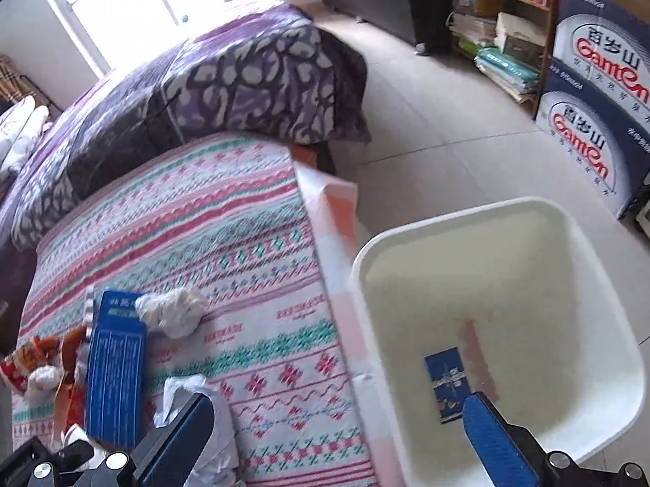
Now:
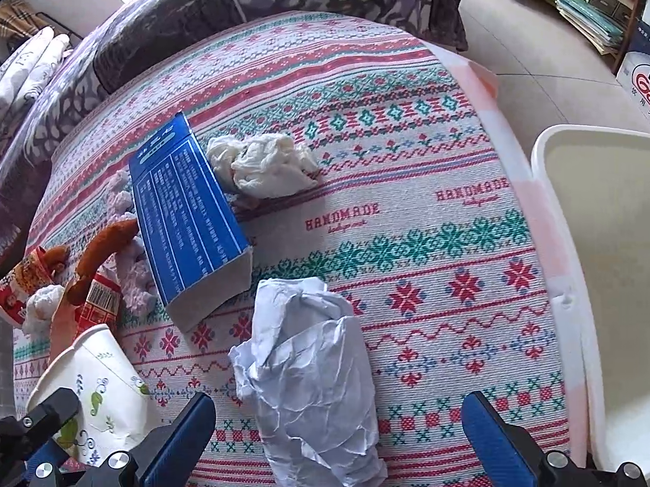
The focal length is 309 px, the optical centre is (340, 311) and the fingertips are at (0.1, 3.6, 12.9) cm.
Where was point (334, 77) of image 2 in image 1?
[226, 221]
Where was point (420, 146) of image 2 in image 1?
[271, 278]
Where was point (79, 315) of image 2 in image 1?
[71, 393]
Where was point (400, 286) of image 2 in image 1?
[252, 377]
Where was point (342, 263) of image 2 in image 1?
[221, 364]
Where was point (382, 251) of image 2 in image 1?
[243, 355]
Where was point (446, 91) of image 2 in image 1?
[296, 225]
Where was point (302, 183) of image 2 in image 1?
[198, 318]
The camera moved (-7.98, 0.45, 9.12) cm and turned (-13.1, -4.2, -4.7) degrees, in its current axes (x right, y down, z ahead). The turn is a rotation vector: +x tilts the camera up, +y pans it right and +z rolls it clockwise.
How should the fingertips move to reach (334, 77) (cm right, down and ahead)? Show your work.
Match in image 1: (226, 221)
Lens distortion: too large to triangulate
Depth by eye ≈ 17.3 cm
Right of the camera ≈ -0.4 cm
Down from the camera ≈ -16.7 cm
Offset = (right, down, depth) - fingertips = (-0.4, -16.7, 17.3) - (0.1, 3.6, 12.9) = (-0.5, -20.3, 4.4) cm
If I closed now, would that point be between the fingertips? no
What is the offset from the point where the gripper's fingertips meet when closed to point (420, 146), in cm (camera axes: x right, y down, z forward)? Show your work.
Match in image 1: (271, 278)
Lens distortion: too large to triangulate
Depth by eye ≈ 15.2 cm
Right of the camera ≈ 4.5 cm
Down from the camera ≈ -9.3 cm
Offset = (right, down, depth) - fingertips = (4.5, -9.3, 15.2) - (0.1, 3.6, 12.9) = (4.4, -12.9, 2.3) cm
If I closed now, would that point be between the fingertips? no
